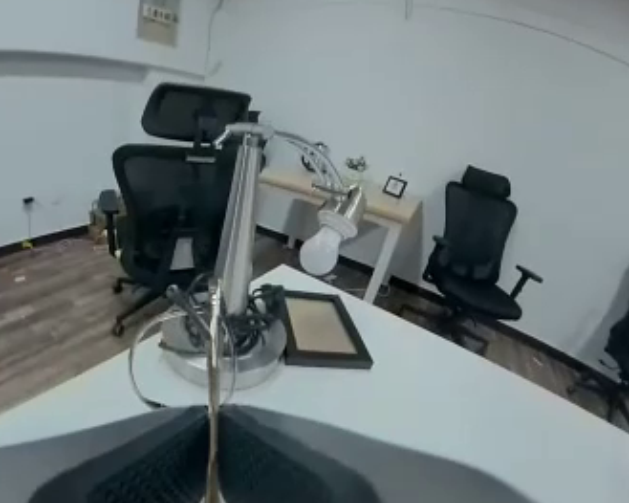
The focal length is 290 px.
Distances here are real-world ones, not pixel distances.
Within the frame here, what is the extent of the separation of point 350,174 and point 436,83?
0.904 m

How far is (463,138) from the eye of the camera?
198.9cm

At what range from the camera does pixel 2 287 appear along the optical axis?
1.058 meters

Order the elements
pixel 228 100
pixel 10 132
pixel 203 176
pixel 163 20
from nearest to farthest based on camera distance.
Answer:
pixel 228 100, pixel 203 176, pixel 10 132, pixel 163 20

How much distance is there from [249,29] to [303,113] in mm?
978

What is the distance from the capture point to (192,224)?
1038 mm

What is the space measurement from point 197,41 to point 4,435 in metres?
3.144

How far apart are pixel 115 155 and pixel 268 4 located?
238.7cm

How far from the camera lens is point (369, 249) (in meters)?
2.519

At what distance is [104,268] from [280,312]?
182.2 cm

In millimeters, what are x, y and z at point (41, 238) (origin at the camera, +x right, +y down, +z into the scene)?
(-2062, -140, 1562)

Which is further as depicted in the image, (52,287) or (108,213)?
(52,287)

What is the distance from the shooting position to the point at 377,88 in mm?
2098

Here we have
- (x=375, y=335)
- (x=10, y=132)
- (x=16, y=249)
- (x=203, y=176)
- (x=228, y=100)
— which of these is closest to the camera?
(x=375, y=335)

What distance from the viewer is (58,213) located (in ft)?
5.427

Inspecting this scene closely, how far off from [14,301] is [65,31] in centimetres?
185.6

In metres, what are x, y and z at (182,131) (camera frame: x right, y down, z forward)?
(-0.368, -0.367, 0.759)

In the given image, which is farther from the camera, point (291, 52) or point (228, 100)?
point (291, 52)

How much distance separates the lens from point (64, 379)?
819 millimetres

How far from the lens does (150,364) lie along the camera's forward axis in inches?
10.39

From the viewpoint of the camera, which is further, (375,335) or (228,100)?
(228,100)

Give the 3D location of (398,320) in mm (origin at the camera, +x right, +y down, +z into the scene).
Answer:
(142, 111, 491)

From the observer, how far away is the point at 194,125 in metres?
0.759
